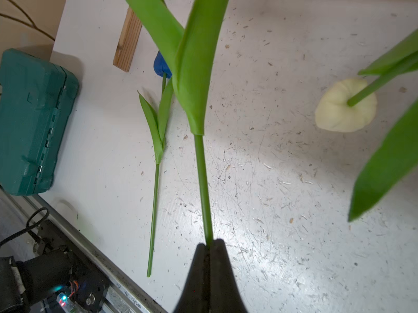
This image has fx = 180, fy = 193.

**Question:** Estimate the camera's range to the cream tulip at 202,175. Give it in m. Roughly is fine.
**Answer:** around 0.11 m

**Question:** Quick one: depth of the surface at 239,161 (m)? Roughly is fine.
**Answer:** around 0.23 m

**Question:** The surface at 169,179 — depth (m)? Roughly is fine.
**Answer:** around 0.27 m

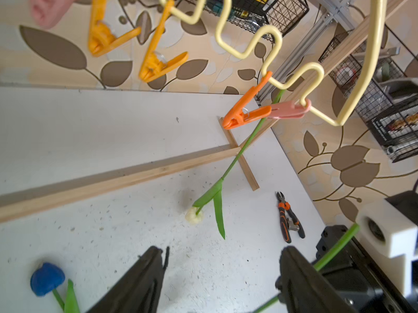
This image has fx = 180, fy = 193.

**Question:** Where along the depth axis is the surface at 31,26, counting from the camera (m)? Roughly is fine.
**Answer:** around 0.36 m

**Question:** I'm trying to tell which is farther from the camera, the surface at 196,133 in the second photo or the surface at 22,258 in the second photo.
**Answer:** the surface at 196,133 in the second photo

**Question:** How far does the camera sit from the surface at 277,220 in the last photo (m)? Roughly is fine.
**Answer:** around 0.56 m

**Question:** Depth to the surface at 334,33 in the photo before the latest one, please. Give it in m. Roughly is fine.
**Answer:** around 0.20 m

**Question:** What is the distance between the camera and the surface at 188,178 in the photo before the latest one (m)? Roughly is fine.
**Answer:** around 0.26 m

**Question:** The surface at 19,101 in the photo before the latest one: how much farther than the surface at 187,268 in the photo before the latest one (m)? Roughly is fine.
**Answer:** around 0.08 m

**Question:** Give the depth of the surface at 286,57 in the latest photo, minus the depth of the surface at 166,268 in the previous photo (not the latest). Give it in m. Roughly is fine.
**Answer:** 0.46 m

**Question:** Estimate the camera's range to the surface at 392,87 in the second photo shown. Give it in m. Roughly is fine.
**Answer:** around 0.43 m

